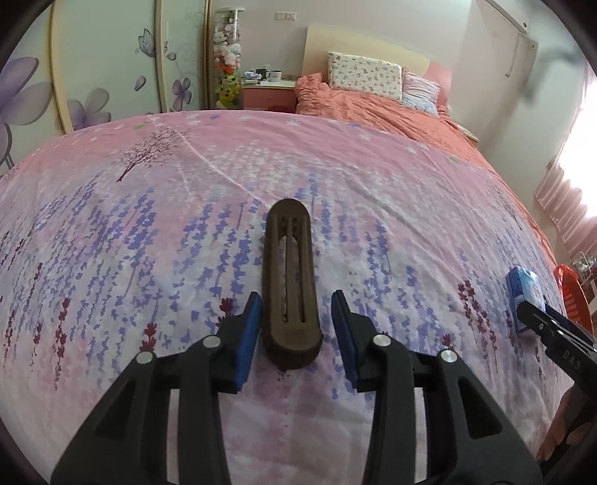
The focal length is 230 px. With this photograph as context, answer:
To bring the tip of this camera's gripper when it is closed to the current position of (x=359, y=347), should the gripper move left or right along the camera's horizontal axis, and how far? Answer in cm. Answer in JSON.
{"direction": "right", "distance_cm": 2.3}

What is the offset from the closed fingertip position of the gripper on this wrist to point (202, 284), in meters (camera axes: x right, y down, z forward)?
(-0.059, -0.010, 0.003)

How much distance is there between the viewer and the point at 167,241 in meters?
0.15

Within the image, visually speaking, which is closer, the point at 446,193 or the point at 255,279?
the point at 255,279

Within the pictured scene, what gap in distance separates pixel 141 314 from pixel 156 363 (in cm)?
7.0

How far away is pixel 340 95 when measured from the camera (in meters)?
1.32

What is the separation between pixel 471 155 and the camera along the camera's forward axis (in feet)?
3.78

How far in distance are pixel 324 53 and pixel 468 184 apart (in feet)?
6.20

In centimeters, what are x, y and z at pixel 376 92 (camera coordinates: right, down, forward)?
(64.3, -123.7, 149.9)

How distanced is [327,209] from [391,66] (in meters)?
2.07

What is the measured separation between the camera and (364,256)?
0.16m

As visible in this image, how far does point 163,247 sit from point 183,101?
1.76m

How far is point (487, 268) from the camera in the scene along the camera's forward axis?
17.2cm

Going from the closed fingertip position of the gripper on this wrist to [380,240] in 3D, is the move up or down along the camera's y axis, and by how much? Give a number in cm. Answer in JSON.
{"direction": "up", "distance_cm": 3.7}

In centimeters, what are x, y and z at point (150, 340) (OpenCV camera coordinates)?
(-8.5, 5.6, 10.4)

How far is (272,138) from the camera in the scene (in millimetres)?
263

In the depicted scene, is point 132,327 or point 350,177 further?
point 350,177

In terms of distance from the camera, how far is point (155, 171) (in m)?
0.20

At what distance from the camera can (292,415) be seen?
92 millimetres

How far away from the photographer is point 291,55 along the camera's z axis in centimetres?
150.6

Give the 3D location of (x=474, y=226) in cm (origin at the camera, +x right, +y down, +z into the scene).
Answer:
(20.7, -2.1, 21.0)

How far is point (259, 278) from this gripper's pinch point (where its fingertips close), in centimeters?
3.0

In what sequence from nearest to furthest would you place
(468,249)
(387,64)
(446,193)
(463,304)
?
1. (463,304)
2. (468,249)
3. (446,193)
4. (387,64)

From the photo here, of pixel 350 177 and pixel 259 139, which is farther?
pixel 259 139

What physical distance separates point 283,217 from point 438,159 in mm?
312

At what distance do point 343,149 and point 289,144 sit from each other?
0.221 feet

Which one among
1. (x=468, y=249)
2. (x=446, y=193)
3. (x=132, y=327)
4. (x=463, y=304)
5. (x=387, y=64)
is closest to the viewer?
(x=132, y=327)
